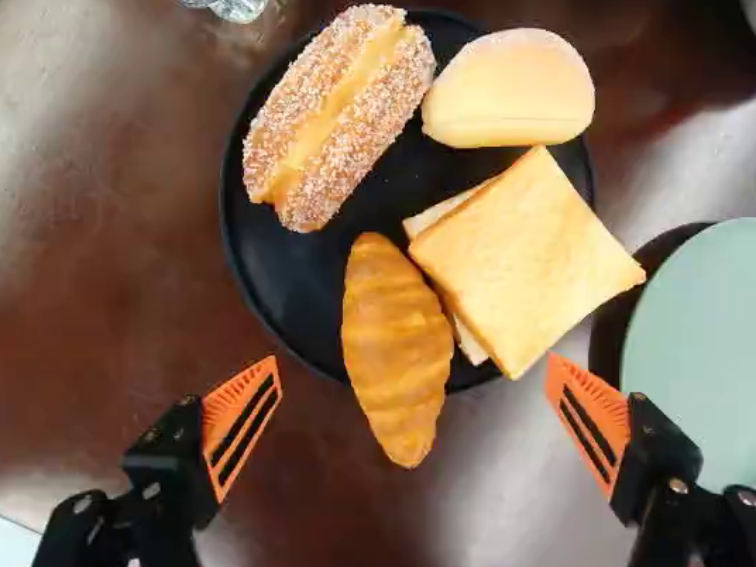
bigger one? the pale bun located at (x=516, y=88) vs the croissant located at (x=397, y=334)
the croissant
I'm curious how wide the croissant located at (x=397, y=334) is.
2.5 inches
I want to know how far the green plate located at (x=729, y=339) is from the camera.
11.6 inches
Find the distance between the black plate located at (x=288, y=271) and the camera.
8.5 inches
